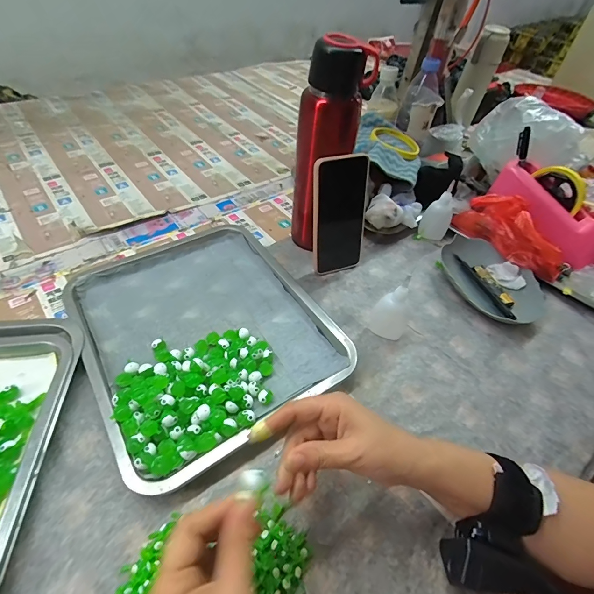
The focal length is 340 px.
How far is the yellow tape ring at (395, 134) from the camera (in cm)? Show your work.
Endpoints: (372, 129), (418, 156)
Actual size ≈ 10.0 cm
Size in pixels = sqrt((418 - 372)^2 + (156 - 129)^2) = 53 px
Depth = focal length * actual size / size in pixels = 340 * 10.0 / 53 = 64.2 cm
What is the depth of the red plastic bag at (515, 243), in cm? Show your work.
Endpoints: (457, 213), (560, 274)
Actual size ≈ 18.3 cm
Size in pixels = sqrt((560 - 457)^2 + (274 - 213)^2) = 120 px
Depth = focal length * actual size / size in pixels = 340 * 18.3 / 120 = 51.9 cm
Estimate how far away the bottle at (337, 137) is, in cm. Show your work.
Endpoints: (356, 38), (291, 238)
Actual size ≈ 28.7 cm
Size in pixels = sqrt((356 - 291)^2 + (238 - 38)^2) = 210 px
Depth = focal length * actual size / size in pixels = 340 * 28.7 / 210 = 46.5 cm
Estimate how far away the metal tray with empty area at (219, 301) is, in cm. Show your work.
Endpoints: (101, 419), (349, 337)
Actual size ≈ 32.3 cm
Size in pixels = sqrt((349 - 101)^2 + (419 - 337)^2) = 261 px
Depth = focal length * actual size / size in pixels = 340 * 32.3 / 261 = 42.1 cm
